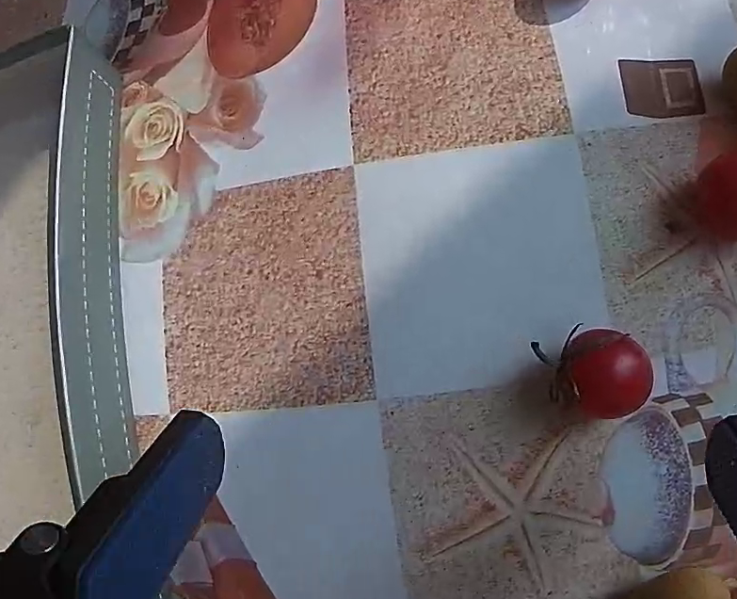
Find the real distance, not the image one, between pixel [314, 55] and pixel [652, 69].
10.4cm

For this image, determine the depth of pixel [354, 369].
15.3cm

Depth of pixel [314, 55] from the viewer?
17.0cm

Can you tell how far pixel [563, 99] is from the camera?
15.1cm

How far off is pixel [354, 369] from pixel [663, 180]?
9.9cm

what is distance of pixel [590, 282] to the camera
14.3cm

